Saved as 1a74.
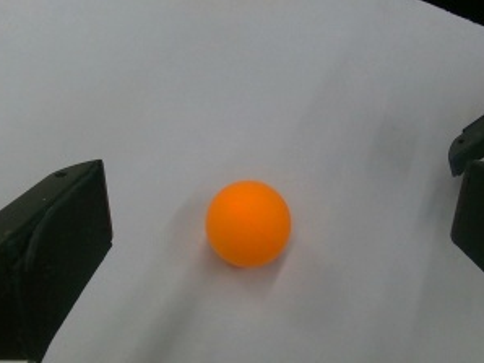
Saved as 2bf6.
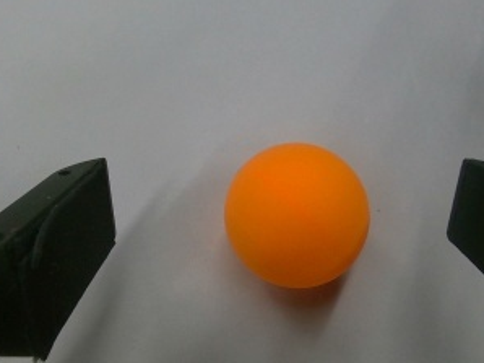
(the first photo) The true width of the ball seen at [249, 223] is 38 millimetres.
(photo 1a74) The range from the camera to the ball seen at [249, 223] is 150 millimetres.
